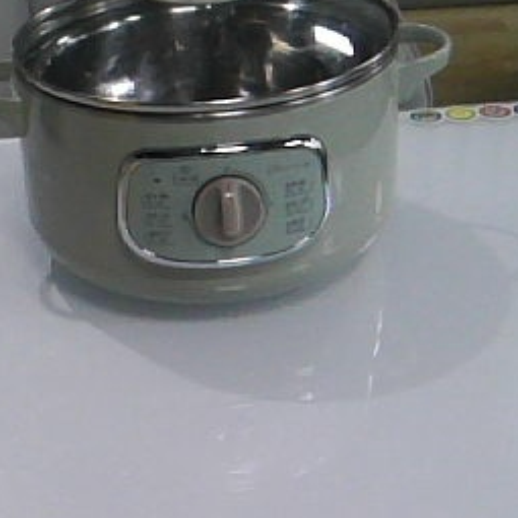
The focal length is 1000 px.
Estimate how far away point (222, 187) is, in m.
0.542
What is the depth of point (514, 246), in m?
0.663
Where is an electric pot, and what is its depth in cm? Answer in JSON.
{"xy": [206, 133], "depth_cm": 53.4}
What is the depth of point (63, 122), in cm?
56.6
